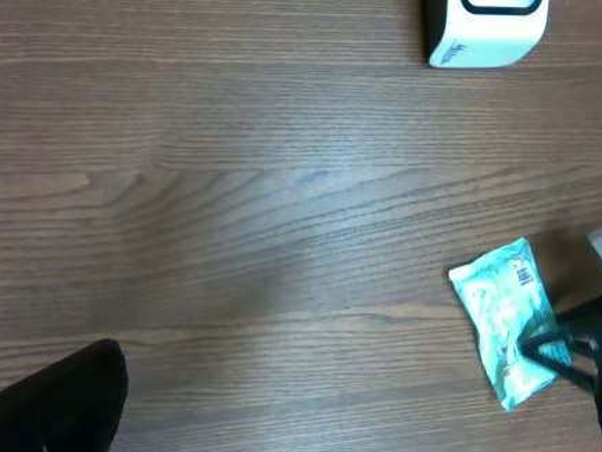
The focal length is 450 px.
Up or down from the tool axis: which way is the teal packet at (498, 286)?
down

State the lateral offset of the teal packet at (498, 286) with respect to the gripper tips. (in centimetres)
right: 13.0 cm

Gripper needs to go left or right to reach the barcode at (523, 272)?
right

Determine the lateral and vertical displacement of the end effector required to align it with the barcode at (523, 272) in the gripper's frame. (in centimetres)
right: 15.4 cm, then down: 16.4 cm

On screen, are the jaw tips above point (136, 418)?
yes

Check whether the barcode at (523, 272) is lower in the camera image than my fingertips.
no

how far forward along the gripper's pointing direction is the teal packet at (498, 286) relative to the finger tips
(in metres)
approximately 0.264 m

